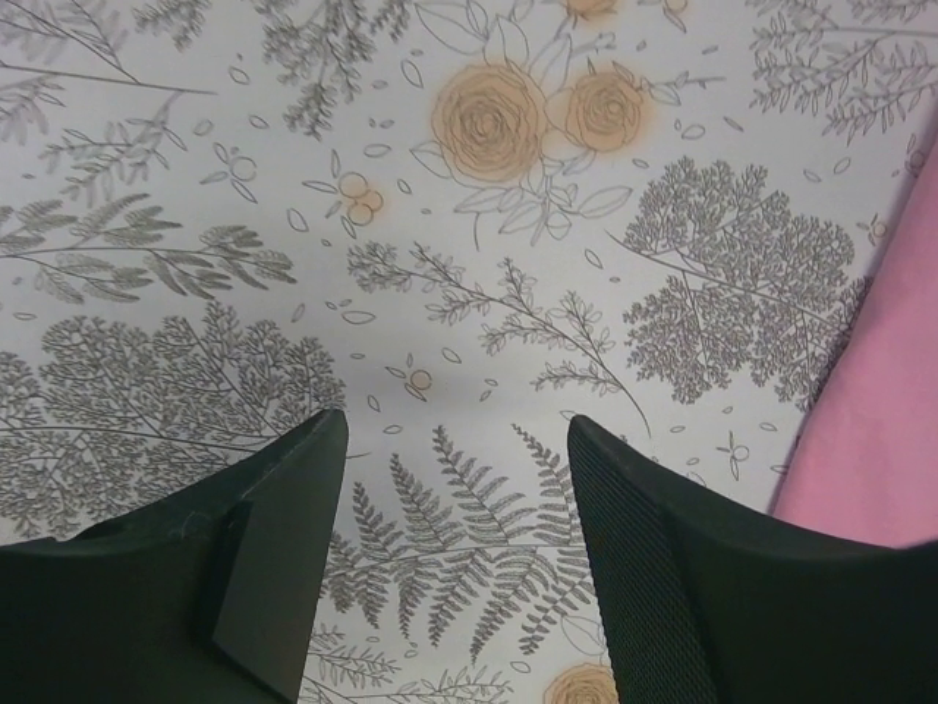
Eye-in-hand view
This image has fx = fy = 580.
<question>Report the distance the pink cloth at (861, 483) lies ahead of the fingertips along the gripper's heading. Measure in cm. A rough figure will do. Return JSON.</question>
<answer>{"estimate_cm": 3}</answer>
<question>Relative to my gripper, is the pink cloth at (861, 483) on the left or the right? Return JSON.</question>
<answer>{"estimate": "right"}</answer>
